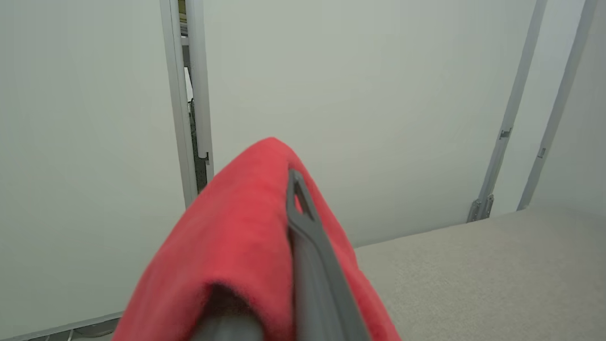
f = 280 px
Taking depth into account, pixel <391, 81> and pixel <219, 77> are 45cm apart.
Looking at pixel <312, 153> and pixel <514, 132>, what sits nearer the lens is pixel <312, 153>.
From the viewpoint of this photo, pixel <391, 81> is 75cm away.
